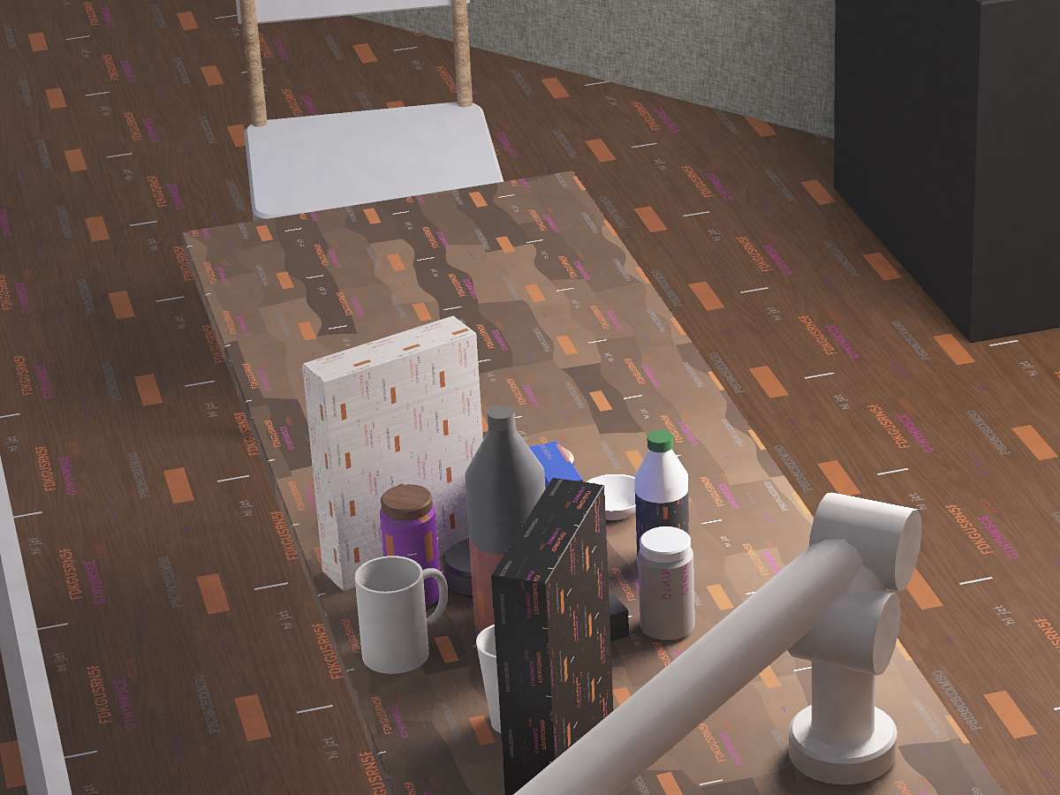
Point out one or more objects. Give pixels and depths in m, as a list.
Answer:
- box (391, 436): 3.285 m

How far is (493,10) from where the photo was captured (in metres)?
6.568

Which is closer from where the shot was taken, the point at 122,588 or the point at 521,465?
the point at 521,465

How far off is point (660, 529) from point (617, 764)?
46.0cm

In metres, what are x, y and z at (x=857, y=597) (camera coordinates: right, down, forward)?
(0.337, 0.206, 2.903)

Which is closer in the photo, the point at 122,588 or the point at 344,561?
the point at 344,561

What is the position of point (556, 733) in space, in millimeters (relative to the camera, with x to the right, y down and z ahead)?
(28, 347, 2906)

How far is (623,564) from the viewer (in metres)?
3.365

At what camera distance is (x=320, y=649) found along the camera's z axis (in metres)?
4.492

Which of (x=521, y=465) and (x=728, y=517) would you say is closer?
(x=521, y=465)

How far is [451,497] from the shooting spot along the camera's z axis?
3370 millimetres

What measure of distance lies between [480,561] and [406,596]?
9.4 centimetres

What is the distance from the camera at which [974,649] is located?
14.459 feet

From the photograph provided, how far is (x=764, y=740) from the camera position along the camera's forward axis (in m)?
3.047

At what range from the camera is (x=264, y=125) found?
16.949 ft

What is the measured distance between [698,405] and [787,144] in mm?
2487

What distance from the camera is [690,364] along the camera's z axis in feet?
12.432

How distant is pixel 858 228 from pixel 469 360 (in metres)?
2.548
